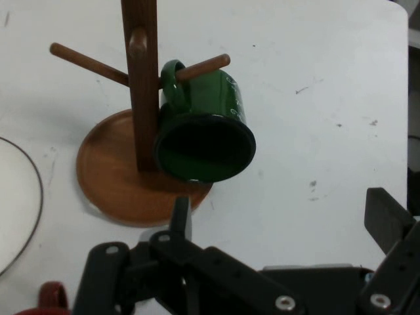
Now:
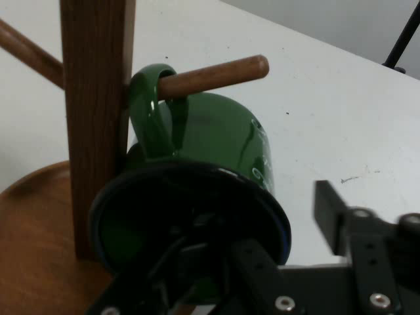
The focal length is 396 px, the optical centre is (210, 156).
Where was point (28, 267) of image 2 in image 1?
[114, 180]
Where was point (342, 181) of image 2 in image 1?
[296, 92]
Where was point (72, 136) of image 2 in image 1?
[134, 108]
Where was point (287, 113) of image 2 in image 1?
[254, 46]
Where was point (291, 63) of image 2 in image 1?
out of view
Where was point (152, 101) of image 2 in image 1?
[174, 84]
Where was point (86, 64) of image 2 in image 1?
[141, 75]
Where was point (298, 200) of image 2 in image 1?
[267, 112]
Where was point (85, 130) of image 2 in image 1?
[141, 104]
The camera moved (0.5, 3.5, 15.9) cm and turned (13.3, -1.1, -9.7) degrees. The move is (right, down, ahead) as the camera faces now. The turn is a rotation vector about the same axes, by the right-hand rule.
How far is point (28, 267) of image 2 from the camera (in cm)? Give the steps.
Match in image 1: (114, 180)
Lens distortion: small
With the camera's turn undone = (114, 180) rotated by (-13.3, 1.1, 9.7) degrees = (108, 258)
Parallax in x = 108 - 28 = 80 px
Pixels from centre = 108 - 210 = -102 px
Depth = (focal length · move right - pixels from centre · move ahead) / parallax = (396 · 0.5 - (-102) · 15.9) / 80 = (198 - (-1621.8)) / 80 = 1819.8 / 80 = 22.7 cm
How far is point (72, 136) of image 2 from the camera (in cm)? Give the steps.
Match in image 1: (134, 108)
Lens distortion: small
With the camera's turn undone = (134, 108) rotated by (-13.3, 1.1, 9.7) degrees = (144, 188)
Parallax in x = 144 - 72 = 72 px
Pixels from centre = 144 - 210 = -66 px
Depth = (focal length · move right - pixels from centre · move ahead) / parallax = (396 · 0.5 - (-66) · 15.9) / 72 = (198 - (-1049.4)) / 72 = 1247.4 / 72 = 17.3 cm
